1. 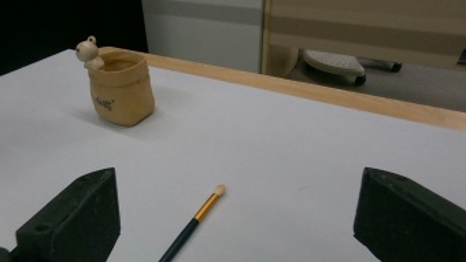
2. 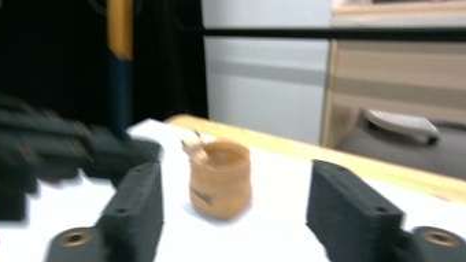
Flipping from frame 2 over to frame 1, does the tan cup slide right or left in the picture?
Left
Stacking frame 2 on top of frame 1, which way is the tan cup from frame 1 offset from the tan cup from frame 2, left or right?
Left
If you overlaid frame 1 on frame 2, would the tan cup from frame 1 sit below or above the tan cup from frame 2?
Above
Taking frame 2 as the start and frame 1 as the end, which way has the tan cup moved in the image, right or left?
Left
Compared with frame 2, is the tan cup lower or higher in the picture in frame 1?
Higher
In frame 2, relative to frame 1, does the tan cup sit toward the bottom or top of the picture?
Bottom
